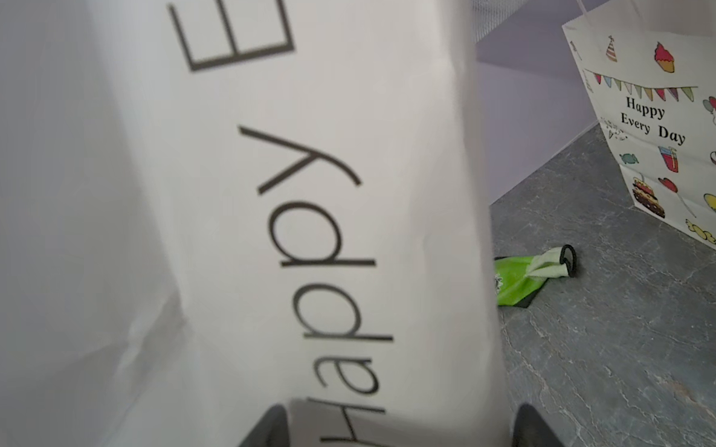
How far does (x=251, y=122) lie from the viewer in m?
0.07

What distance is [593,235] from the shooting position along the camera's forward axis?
0.56m

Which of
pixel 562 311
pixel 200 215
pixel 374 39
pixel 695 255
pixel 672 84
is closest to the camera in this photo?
pixel 374 39

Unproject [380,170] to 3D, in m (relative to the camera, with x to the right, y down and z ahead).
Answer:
(0.004, -0.009, 0.071)

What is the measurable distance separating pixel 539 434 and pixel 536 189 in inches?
27.57

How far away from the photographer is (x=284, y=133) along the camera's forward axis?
0.07 metres

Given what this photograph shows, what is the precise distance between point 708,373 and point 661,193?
192 mm

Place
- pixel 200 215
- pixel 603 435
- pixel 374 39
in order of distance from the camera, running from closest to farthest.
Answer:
pixel 374 39, pixel 200 215, pixel 603 435

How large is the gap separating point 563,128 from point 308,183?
79.5cm

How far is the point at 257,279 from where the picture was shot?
0.09 meters

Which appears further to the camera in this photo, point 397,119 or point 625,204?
point 625,204

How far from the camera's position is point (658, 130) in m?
0.38

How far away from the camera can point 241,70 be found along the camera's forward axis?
0.228 feet

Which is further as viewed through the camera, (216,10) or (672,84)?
(672,84)

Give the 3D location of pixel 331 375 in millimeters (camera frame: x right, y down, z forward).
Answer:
(-6, 33, 99)

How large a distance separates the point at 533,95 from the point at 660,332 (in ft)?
1.49

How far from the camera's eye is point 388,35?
0.198 feet

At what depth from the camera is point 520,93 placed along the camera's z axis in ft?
2.37

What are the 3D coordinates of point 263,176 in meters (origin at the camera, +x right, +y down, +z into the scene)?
(-0.017, -0.009, 0.079)

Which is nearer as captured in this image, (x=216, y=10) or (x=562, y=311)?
(x=216, y=10)

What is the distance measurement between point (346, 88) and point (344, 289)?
0.132 feet

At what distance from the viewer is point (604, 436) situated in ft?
1.29
